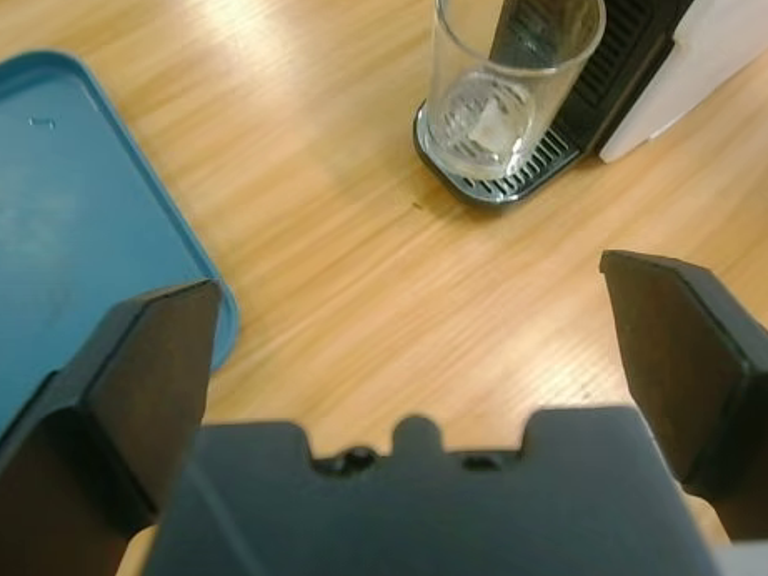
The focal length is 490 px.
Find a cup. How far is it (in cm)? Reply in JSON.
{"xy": [518, 10], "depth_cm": 25.1}
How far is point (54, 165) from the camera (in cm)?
28.7
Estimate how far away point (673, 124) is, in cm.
33.2
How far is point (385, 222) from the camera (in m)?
0.295
